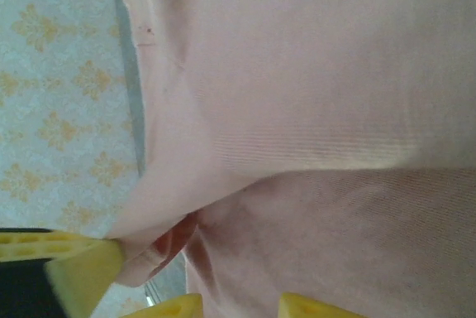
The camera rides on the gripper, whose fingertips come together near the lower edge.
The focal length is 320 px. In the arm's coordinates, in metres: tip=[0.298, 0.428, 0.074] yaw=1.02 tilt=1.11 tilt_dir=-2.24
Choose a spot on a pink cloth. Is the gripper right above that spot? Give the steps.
Pink cloth: at (358, 176)
Where the gripper would land: (366, 263)
Gap right in the image ≈ -0.008 m
Gap up in the image ≈ 0.030 m
Image right, in the arm's axes = (cos(yaw), sin(yaw)) = (cos(1.02), sin(1.02)) = (0.523, 0.852)
Image up, in the arm's axes = (-sin(yaw), cos(yaw)) = (-0.852, 0.523)
Move = gap right × image right + gap up × image up = -0.008 × (0.523, 0.852) + 0.030 × (-0.852, 0.523) = (-0.030, 0.009) m
New position = tip + move = (0.298, 0.428) + (-0.030, 0.009) = (0.268, 0.437) m
Distance to move = √((-0.030)² + 0.009²) = 0.031 m
Lined up (within 0.02 m)? 0.031 ≥ 0.02, so no
